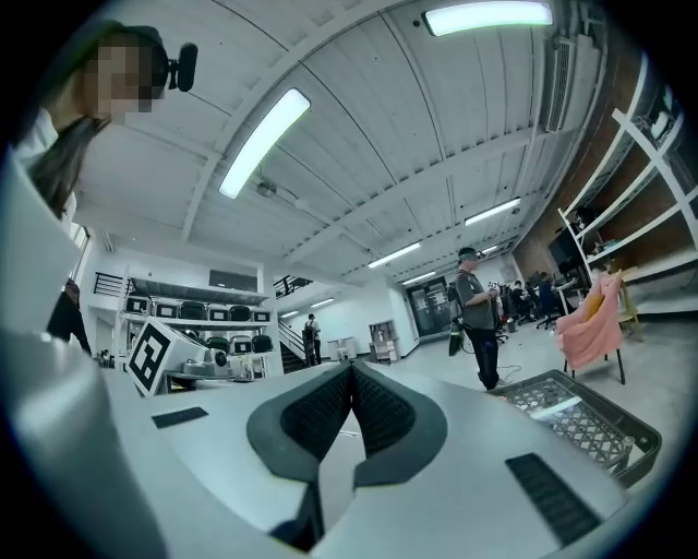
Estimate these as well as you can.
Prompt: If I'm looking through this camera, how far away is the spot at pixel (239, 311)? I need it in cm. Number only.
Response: 202.1

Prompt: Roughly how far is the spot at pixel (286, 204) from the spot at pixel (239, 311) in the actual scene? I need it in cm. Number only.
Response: 169.1

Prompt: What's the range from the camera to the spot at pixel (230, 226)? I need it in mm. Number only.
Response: 2302

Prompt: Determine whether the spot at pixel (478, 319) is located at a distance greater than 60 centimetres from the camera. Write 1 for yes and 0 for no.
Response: 1

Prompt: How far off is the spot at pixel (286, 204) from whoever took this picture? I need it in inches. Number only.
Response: 87.9

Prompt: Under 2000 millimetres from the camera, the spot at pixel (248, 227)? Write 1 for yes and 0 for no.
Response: 0

